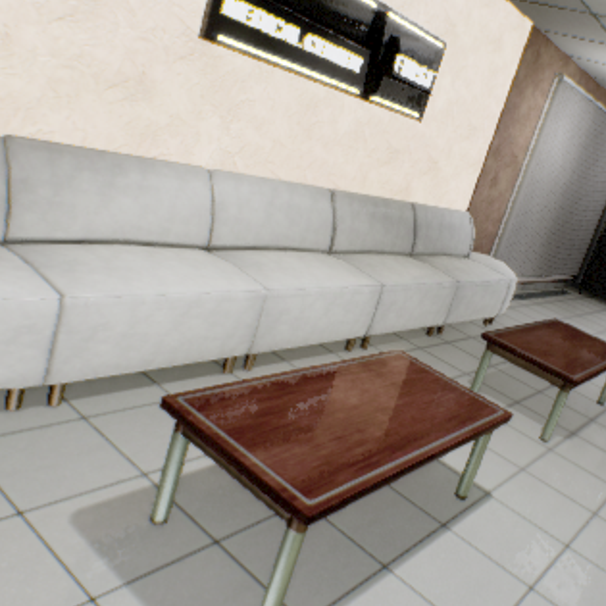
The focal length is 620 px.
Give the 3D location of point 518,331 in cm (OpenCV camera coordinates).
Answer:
(175, 24, 475)

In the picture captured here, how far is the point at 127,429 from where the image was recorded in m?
3.21

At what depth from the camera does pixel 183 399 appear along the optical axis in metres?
2.51

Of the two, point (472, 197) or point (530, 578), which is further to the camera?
point (472, 197)

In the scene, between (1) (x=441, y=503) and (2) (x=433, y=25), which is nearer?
(1) (x=441, y=503)

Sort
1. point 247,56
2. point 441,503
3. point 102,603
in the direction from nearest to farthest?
point 102,603
point 441,503
point 247,56

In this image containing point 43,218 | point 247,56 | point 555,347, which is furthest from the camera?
point 555,347

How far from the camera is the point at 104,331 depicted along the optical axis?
3.19m

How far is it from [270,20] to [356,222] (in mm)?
1804

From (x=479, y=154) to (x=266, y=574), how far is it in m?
5.46

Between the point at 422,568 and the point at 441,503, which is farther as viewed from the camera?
the point at 441,503

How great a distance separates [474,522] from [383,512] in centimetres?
50

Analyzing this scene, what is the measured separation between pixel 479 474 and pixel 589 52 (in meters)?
5.46

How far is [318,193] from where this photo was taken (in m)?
4.92

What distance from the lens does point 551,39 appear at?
21.8 ft

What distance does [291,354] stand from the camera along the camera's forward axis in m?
4.55

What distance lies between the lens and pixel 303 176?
4.96 metres

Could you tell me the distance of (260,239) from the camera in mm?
4500

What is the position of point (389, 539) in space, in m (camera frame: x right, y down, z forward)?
(0.42, 1.08, 2.84)

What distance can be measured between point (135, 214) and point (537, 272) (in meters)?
7.02

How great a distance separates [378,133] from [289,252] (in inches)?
60.5

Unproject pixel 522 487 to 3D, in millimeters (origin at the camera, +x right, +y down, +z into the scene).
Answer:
(1321, 1107, 3546)

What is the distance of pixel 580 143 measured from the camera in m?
8.24
